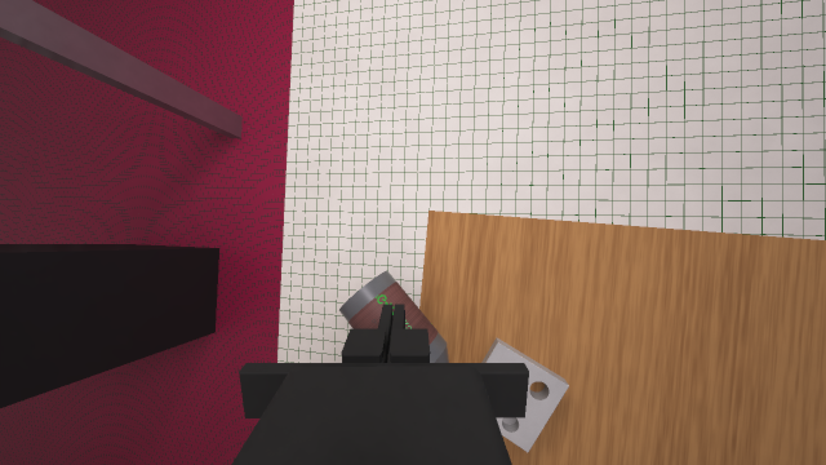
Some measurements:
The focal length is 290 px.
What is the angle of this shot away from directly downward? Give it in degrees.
11°
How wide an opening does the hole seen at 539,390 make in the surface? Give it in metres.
0.018 metres
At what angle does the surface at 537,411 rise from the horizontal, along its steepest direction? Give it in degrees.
0°
